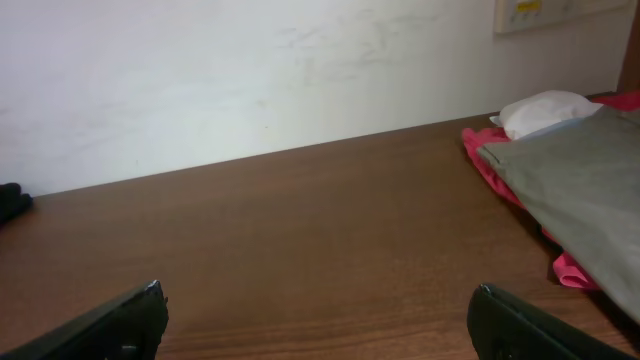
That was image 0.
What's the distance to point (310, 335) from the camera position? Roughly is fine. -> 28 cm
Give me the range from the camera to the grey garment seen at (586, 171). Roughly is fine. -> 34 cm
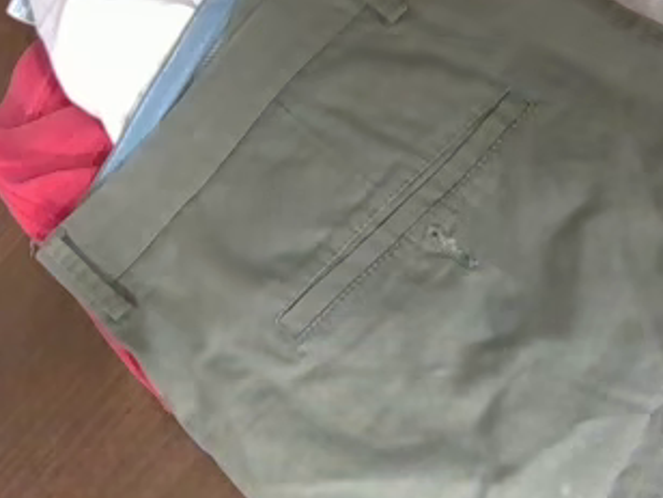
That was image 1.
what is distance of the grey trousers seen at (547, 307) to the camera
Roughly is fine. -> 26 cm
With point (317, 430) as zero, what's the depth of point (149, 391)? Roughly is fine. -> 5 cm
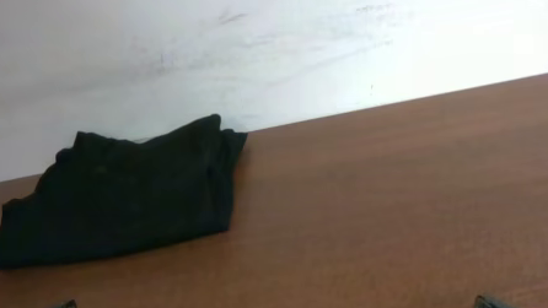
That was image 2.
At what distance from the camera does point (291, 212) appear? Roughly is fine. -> 43 cm
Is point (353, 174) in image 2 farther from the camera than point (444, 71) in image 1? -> Yes
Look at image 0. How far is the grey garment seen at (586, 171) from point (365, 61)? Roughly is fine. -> 36 cm
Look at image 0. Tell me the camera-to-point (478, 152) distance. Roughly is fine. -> 45 cm
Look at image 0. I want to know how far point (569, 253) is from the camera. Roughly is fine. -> 28 cm
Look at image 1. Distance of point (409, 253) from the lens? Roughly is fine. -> 28 cm
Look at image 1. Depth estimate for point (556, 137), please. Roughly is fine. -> 28 cm
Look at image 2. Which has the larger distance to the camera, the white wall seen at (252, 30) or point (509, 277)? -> The white wall seen at (252, 30)
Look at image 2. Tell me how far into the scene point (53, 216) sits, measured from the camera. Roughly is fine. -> 48 cm
